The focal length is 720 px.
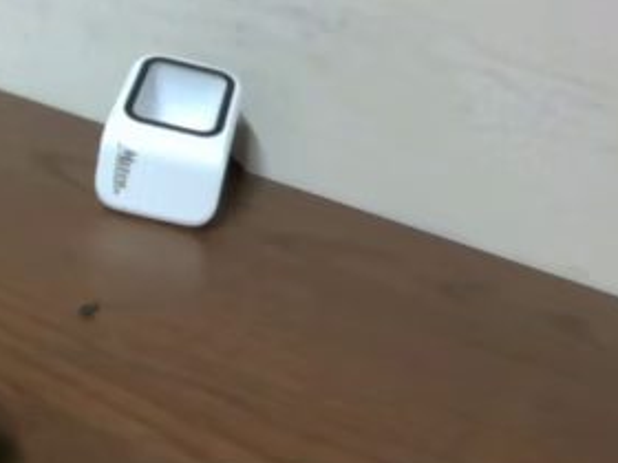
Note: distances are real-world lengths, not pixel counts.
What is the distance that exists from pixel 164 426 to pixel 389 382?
5.44 inches

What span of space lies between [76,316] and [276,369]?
116 mm

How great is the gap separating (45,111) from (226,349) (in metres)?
0.35

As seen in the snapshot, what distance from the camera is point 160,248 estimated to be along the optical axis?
482 mm

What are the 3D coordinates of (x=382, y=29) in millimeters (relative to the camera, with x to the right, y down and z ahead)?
(56, -153, 560)

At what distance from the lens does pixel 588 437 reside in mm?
410

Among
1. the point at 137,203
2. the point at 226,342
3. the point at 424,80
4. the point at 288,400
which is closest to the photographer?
the point at 288,400

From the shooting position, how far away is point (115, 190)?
498mm

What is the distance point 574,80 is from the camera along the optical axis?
0.54 m

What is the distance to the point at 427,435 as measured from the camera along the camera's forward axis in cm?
37.7

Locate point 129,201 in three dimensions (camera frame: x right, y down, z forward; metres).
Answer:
(-0.126, -0.020, 0.502)

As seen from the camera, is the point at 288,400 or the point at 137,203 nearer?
the point at 288,400

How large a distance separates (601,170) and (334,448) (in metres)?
0.34

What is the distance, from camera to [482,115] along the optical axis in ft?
1.86

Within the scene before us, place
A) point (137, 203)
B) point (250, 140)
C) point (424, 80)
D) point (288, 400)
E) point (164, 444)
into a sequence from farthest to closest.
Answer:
point (250, 140)
point (424, 80)
point (137, 203)
point (288, 400)
point (164, 444)

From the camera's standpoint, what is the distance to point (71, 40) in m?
0.63

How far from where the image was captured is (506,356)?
1.536 feet

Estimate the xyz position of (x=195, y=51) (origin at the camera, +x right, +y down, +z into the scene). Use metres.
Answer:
(-0.094, -0.148, 0.605)

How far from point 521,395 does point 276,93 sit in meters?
0.31

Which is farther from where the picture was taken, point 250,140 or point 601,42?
point 250,140

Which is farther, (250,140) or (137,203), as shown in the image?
(250,140)

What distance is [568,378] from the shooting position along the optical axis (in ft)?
1.51

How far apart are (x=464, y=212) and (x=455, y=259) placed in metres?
0.04
